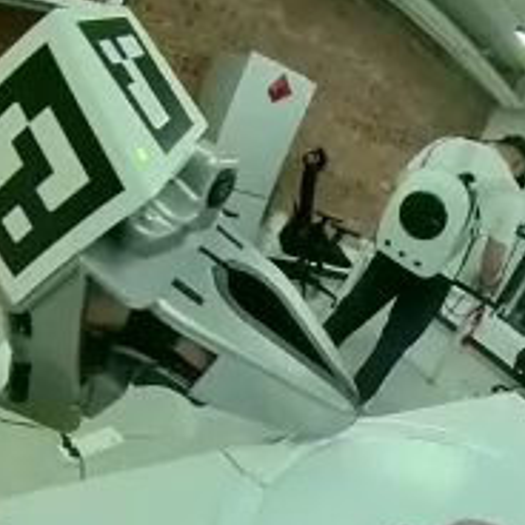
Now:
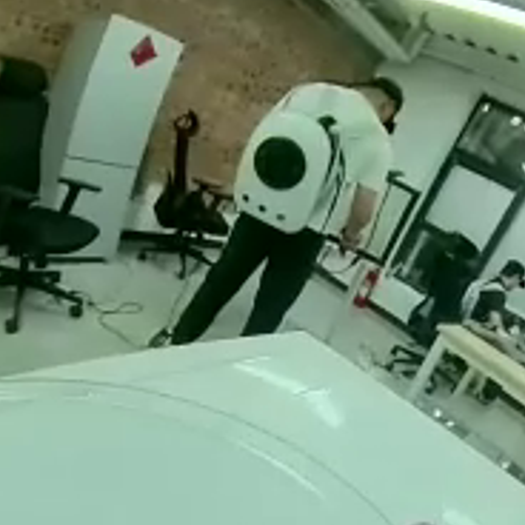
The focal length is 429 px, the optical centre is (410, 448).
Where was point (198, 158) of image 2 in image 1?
[322, 192]
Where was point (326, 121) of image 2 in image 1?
[466, 177]
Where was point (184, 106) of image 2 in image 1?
[312, 142]
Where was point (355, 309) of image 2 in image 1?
[461, 348]
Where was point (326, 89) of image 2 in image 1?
[465, 145]
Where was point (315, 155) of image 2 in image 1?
[455, 210]
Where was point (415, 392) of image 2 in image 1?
hidden
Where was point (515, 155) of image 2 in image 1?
out of view
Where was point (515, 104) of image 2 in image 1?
out of view
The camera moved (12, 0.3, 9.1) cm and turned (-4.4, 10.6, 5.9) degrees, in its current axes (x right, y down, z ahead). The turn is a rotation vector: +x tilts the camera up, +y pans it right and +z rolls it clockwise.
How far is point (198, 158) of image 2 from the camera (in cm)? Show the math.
Same point in image 1: (322, 192)
Lens distortion: too large to triangulate
Depth: about 300.8 cm
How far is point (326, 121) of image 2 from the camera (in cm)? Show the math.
Same point in image 1: (466, 177)
Lens distortion: too large to triangulate
Depth: about 133.5 cm
